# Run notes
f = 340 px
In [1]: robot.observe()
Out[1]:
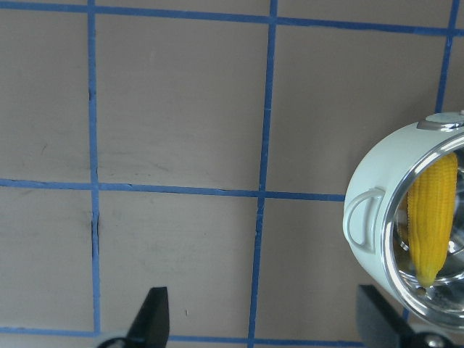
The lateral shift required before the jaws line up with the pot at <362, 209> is 0.137 m right.
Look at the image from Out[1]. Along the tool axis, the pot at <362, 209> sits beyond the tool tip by 0.232 m.
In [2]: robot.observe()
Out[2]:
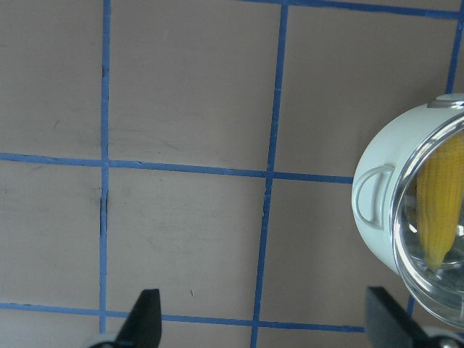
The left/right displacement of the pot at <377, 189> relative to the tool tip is 0.151 m right.
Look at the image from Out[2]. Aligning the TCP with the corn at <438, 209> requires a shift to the right.
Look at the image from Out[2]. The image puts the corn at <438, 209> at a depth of 0.409 m.
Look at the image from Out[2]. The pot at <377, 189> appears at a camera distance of 0.383 m.
